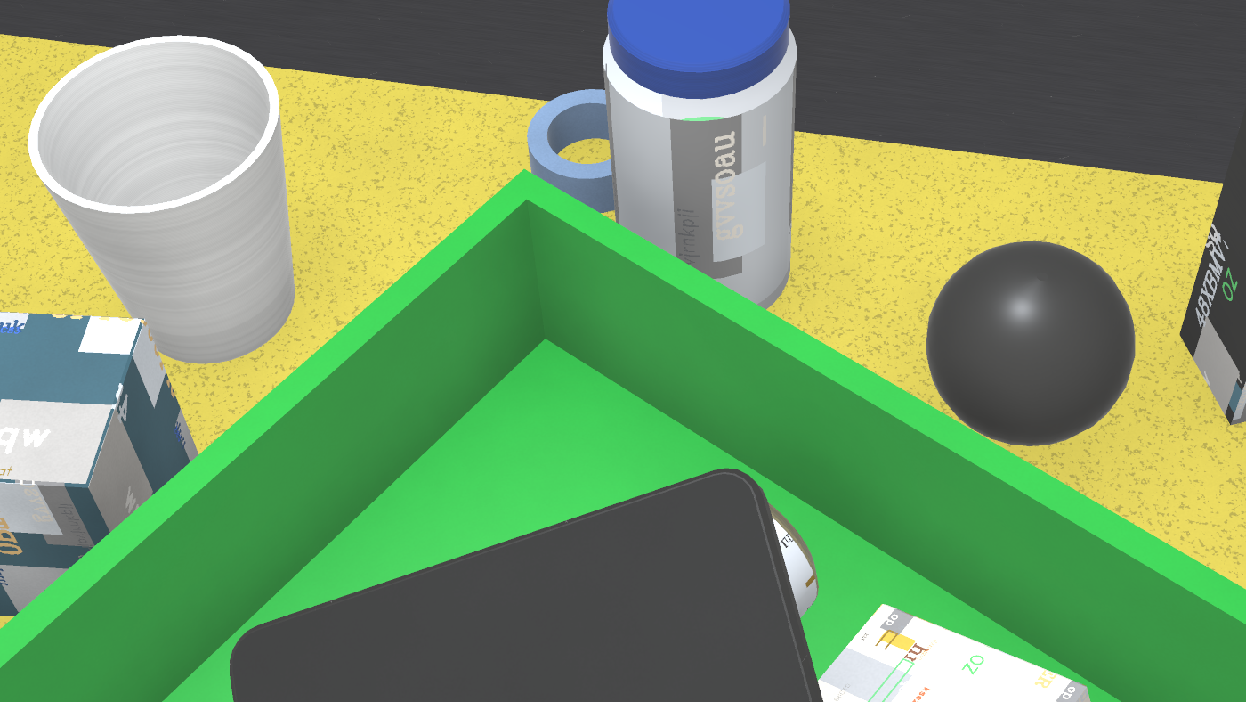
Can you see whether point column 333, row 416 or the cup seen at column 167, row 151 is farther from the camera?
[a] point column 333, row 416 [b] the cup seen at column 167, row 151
b
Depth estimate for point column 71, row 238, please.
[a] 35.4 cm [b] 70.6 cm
b
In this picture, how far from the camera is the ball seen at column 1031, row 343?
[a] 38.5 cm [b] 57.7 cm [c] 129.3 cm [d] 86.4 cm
b
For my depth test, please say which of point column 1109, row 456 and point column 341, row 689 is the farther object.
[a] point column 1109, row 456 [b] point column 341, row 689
a
